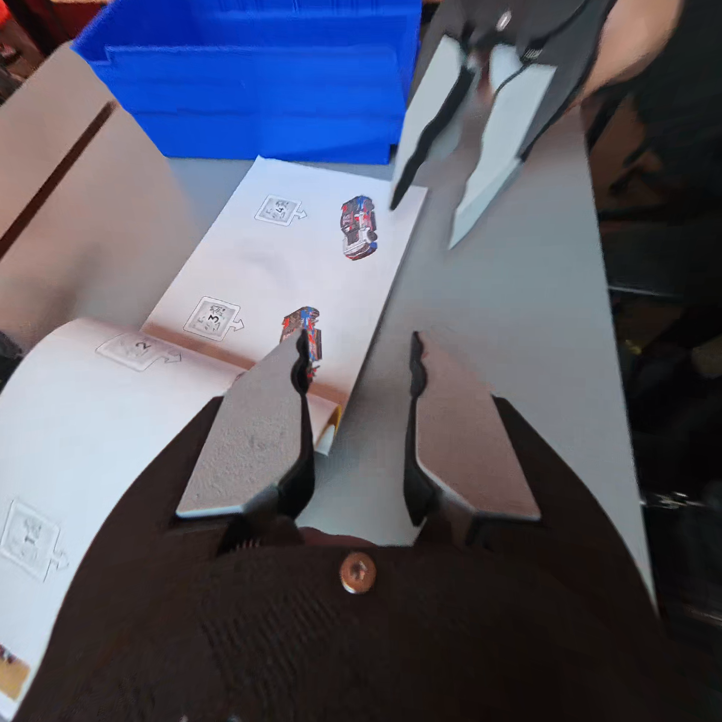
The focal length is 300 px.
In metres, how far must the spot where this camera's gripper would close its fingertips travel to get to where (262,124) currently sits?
0.281

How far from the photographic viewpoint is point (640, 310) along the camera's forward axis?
0.894 m

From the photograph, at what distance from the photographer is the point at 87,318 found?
0.217 metres

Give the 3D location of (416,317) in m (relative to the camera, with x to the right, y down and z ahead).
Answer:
(0.047, -0.036, 0.255)

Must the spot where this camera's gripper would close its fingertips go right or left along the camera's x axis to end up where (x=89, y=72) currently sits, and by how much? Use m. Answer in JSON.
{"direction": "left", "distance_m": 0.394}

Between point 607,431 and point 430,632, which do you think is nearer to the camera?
point 430,632

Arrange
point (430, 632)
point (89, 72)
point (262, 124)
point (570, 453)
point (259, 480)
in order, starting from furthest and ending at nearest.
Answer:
point (89, 72) → point (262, 124) → point (570, 453) → point (259, 480) → point (430, 632)

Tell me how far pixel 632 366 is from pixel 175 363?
0.440m

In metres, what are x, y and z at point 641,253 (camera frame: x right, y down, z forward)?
(0.293, -0.112, 0.316)

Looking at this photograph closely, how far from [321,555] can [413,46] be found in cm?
45.7

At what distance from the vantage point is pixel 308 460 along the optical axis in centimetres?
7.5

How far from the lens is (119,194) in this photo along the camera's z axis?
13.26 inches

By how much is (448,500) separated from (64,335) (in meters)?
0.258

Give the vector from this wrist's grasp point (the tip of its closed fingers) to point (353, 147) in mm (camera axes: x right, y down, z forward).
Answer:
(-8, -204, 158)

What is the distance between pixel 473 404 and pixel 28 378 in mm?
254

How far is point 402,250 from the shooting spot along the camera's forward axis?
0.914 ft

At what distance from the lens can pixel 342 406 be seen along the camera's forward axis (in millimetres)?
227

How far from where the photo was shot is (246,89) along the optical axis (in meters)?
0.270

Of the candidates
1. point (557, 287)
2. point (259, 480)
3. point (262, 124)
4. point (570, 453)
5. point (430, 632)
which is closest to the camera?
point (430, 632)

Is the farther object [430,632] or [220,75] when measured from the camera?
[220,75]

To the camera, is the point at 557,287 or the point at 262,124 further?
the point at 262,124

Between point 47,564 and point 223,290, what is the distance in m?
0.214

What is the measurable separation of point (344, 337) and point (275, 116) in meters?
0.229

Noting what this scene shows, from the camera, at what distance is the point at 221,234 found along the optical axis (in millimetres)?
301

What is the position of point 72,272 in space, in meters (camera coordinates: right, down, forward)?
(-0.283, -0.087, 0.298)

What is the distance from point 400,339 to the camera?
0.817 ft

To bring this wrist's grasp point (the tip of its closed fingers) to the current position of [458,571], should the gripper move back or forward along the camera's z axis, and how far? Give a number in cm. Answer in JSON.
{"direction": "back", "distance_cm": 10.2}
